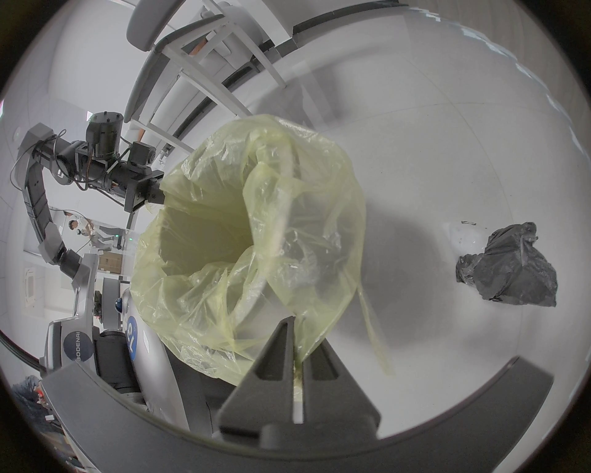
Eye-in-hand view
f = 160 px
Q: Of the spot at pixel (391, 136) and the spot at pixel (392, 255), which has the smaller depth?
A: Out of the spot at pixel (391, 136) and the spot at pixel (392, 255), closest to the camera is the spot at pixel (392, 255).
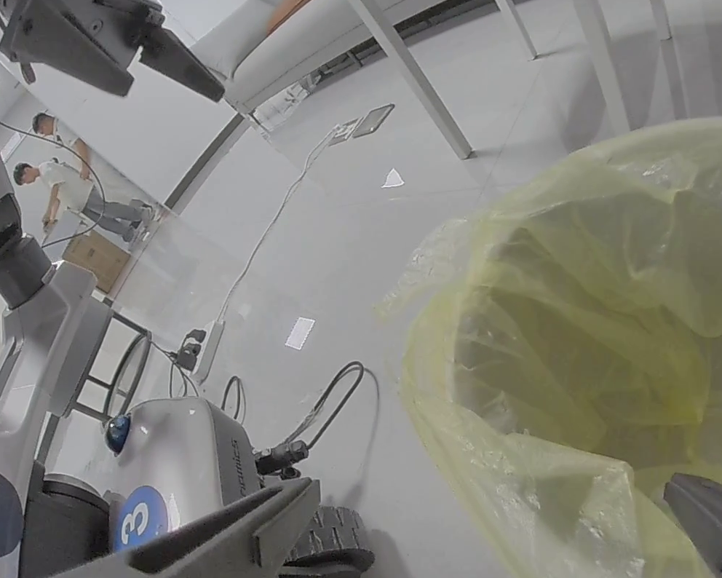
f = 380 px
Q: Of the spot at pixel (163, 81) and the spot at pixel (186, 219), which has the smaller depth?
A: Out of the spot at pixel (163, 81) and the spot at pixel (186, 219), closest to the camera is the spot at pixel (186, 219).
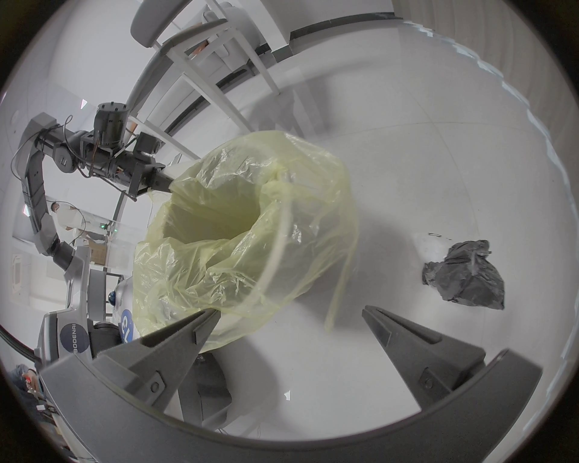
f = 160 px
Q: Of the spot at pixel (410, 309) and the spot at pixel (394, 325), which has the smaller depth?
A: Out of the spot at pixel (410, 309) and the spot at pixel (394, 325), closest to the camera is the spot at pixel (394, 325).
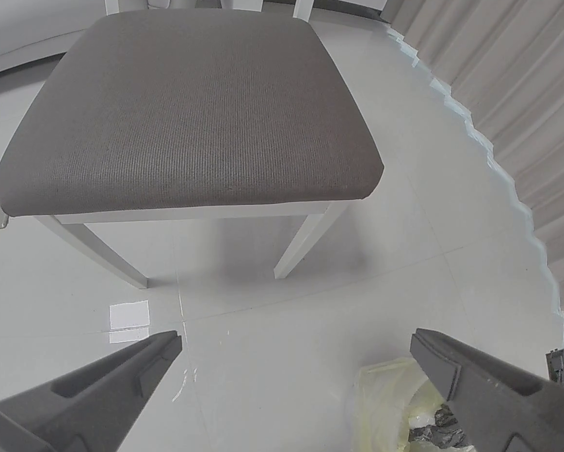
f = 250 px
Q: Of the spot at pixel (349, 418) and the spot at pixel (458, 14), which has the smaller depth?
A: Out of the spot at pixel (349, 418) and the spot at pixel (458, 14), closest to the camera is the spot at pixel (349, 418).
